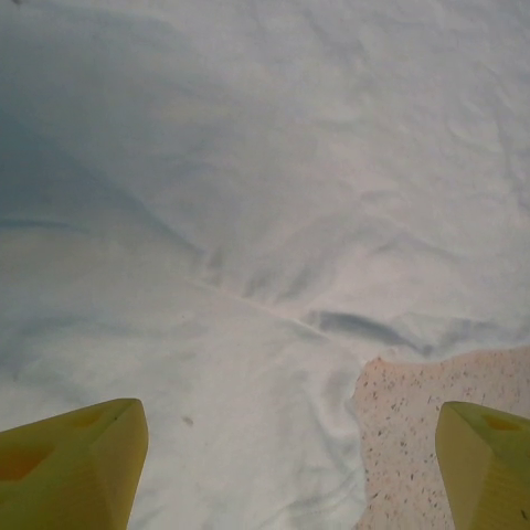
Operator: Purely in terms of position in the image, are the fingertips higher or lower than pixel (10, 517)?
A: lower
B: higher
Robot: B
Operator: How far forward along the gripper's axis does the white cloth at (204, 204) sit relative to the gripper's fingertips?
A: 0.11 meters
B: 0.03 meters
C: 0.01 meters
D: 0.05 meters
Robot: A
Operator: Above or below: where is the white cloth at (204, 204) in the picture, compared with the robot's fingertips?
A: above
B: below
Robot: A
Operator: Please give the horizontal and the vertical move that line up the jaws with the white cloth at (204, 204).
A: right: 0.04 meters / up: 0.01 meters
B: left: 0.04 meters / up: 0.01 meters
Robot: B
